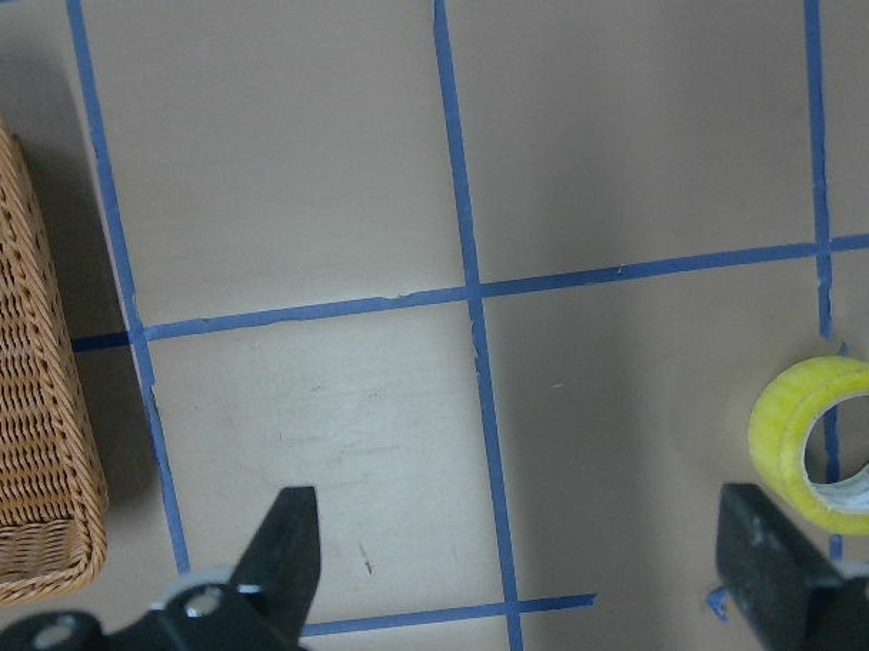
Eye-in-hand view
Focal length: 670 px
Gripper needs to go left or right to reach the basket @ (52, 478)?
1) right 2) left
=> 2
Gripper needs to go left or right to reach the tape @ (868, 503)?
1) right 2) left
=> 1
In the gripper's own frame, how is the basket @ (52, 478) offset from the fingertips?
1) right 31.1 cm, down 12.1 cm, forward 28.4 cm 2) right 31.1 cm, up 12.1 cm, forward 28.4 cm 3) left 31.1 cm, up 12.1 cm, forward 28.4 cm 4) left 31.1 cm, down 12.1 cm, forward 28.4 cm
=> 4
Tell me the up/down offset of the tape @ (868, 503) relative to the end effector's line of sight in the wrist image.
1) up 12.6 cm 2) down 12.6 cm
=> 2
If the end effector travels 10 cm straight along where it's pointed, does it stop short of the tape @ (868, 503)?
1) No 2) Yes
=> 2
